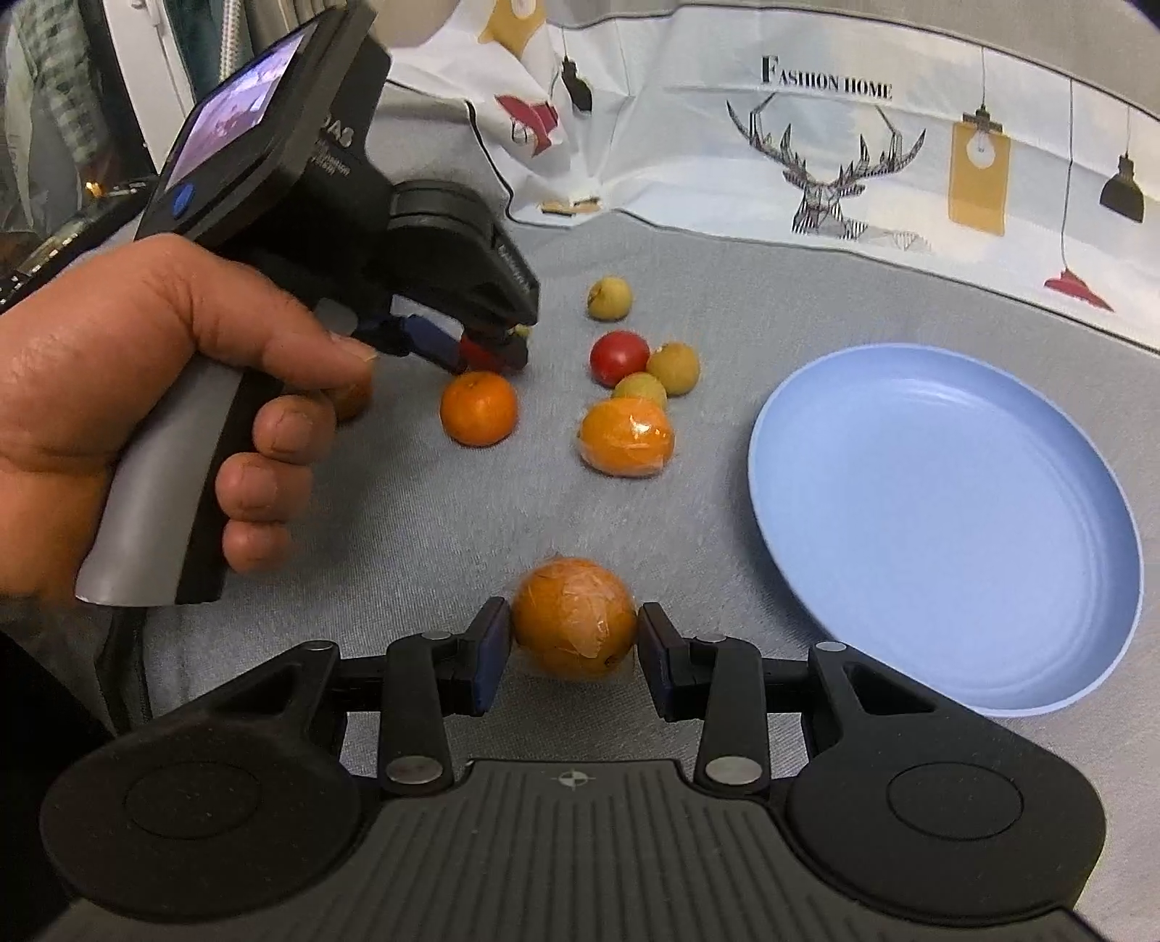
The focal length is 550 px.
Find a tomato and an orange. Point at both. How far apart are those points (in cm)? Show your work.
Tomato: at (622, 351), depth: about 27.2 cm
Orange: at (477, 406), depth: about 25.4 cm
Gap across the image: about 7.7 cm
Depth gap = 27.2 - 25.4 = 1.8 cm
Total distance = sqrt(gap across the image^2 + depth gap^2) = sqrt(7.7^2 + 1.8^2) = 7.9 cm
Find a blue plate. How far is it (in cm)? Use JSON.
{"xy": [948, 524], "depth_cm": 19.6}
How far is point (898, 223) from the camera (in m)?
0.38
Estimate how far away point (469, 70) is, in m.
0.35
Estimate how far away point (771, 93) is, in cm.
38.9
